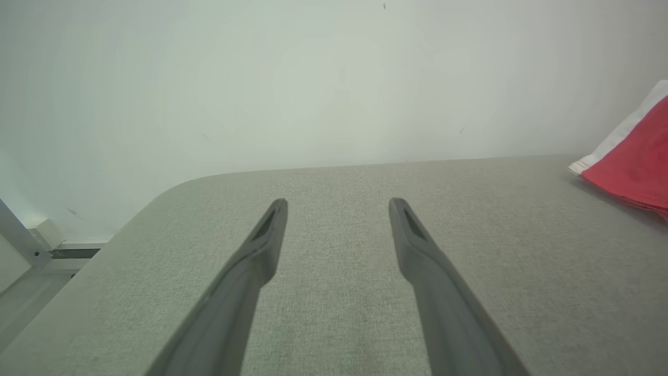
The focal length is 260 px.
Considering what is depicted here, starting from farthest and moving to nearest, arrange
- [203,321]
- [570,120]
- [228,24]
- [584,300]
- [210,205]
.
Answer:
1. [570,120]
2. [228,24]
3. [210,205]
4. [584,300]
5. [203,321]

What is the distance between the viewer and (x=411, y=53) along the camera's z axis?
50.4cm

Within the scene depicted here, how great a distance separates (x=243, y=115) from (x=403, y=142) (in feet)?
1.221

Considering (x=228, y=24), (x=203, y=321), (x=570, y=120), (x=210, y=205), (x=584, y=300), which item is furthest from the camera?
(x=570, y=120)

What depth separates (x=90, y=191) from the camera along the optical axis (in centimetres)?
66.8

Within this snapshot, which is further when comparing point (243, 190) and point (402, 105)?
point (402, 105)

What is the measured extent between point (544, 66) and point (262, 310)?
0.695 meters

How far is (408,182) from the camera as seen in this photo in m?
0.370

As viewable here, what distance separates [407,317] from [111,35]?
72.3 cm

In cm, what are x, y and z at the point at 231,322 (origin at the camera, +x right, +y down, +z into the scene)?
(-2.7, 3.2, 6.6)

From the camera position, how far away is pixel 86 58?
0.504 meters

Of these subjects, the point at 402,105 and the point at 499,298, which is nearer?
the point at 499,298

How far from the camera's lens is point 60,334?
21.0 centimetres

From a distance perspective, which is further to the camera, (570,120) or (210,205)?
(570,120)

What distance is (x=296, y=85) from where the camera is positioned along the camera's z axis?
535 millimetres

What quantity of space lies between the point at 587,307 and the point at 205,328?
0.910ft

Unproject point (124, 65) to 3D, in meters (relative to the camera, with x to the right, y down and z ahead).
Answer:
(-0.442, -0.284, 0.512)

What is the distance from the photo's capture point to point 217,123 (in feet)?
1.893

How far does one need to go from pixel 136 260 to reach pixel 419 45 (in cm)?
58.7

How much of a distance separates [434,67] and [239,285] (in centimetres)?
58.2

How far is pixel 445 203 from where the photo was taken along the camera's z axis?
31.7 cm

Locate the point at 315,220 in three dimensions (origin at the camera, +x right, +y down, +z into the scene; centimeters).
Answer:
(-2.2, 2.6, 30.8)

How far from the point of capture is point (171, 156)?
61.7 cm
